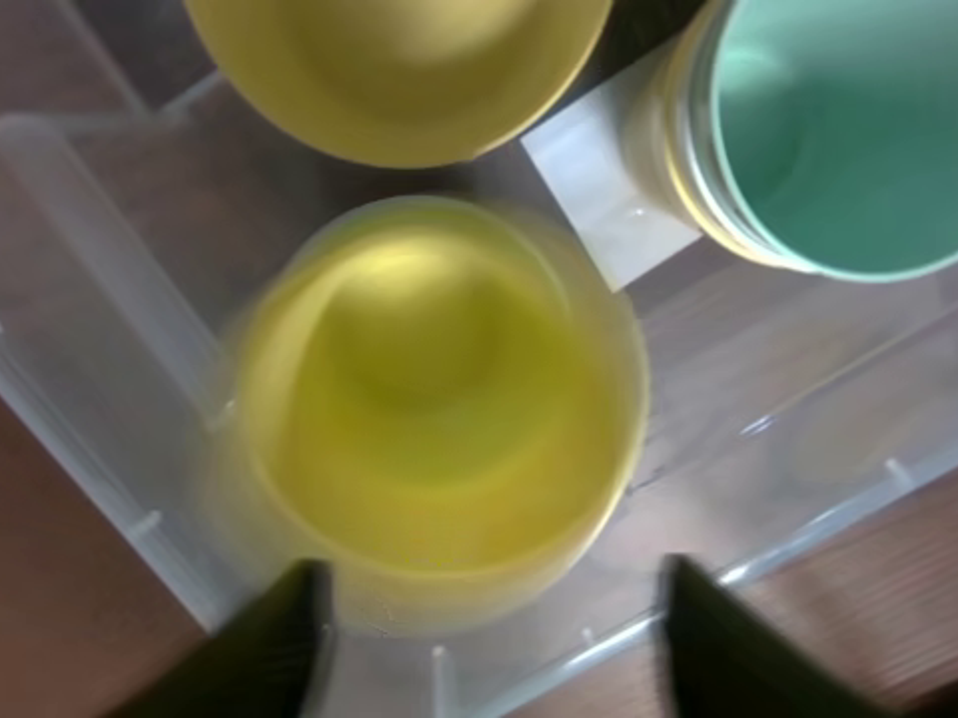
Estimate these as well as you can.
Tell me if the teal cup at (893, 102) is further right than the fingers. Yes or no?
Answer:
Yes
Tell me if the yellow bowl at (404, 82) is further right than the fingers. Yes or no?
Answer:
No
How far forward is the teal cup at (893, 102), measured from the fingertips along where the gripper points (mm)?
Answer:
Around 118 millimeters to go.
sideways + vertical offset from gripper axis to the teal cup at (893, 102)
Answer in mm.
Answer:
Aligning the claw with the teal cup at (893, 102) in the tool frame takes 114 millimeters to the right and 58 millimeters up.
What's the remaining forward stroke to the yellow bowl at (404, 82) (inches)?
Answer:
Approx. 6.6 inches.
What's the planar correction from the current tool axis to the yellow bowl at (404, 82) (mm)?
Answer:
Move the gripper 25 millimeters to the left and 60 millimeters up.
